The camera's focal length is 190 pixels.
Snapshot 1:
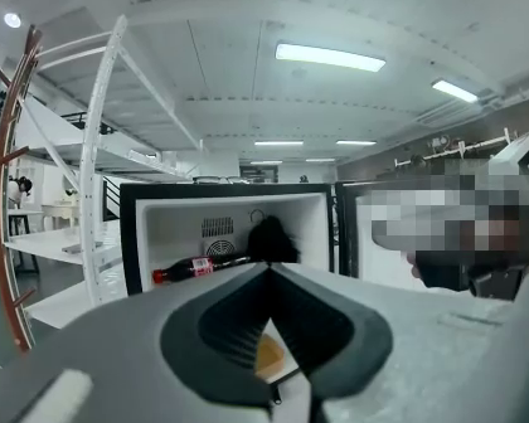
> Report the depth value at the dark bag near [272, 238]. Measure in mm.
Roughly 522 mm
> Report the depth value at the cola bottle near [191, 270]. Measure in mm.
Roughly 404 mm
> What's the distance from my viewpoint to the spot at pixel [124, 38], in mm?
Roughly 996 mm
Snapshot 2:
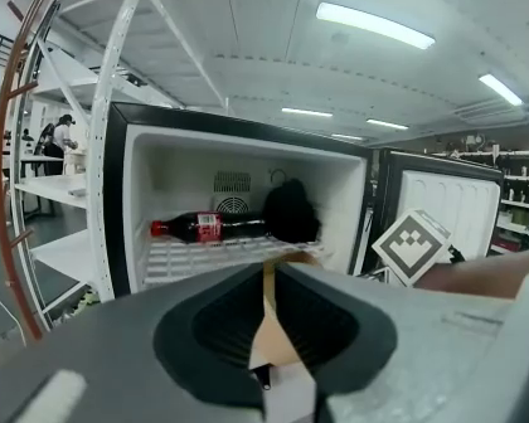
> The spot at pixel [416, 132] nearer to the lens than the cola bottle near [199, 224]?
No
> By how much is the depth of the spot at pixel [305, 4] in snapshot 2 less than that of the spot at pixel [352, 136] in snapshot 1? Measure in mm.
3365 mm
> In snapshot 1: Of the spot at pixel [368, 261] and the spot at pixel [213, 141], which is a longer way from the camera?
The spot at pixel [213, 141]
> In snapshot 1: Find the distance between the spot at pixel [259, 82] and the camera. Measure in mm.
Roughly 2353 mm
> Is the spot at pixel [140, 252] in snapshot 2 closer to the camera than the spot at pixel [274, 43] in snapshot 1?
Yes
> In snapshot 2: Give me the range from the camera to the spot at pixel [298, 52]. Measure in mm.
Roughly 2094 mm
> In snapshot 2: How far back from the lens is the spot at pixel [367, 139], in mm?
Roughly 5237 mm
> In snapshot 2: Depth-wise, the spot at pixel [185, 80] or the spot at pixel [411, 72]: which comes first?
The spot at pixel [185, 80]
